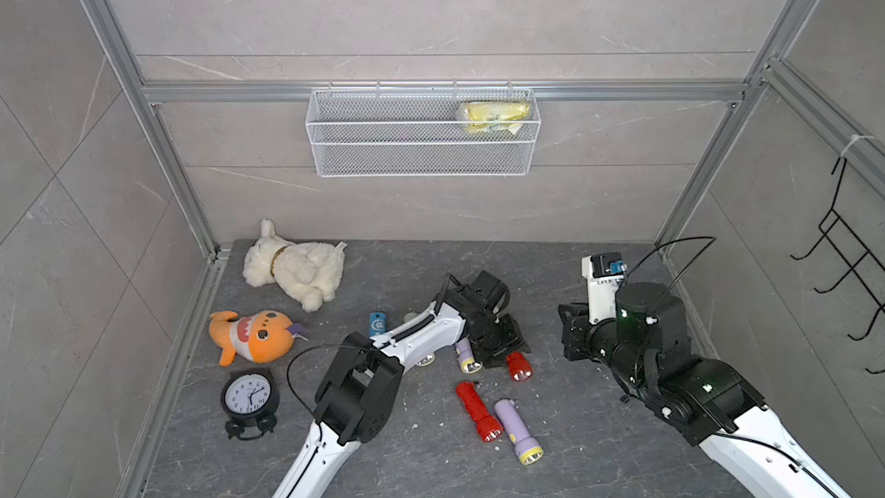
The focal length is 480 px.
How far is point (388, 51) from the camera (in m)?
0.901
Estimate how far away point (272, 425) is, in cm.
92.6
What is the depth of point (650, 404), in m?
0.526
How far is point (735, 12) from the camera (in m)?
0.846
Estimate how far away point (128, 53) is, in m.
0.873
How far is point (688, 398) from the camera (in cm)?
47.9
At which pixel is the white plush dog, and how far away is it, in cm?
(311, 272), 104.1 cm
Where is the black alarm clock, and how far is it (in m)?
(250, 397), 0.936 m
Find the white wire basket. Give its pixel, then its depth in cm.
(458, 132), 91.0 cm
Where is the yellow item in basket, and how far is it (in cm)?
(488, 115), 86.2 cm
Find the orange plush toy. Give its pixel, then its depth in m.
(259, 336), 0.953 m
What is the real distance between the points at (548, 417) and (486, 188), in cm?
53.6
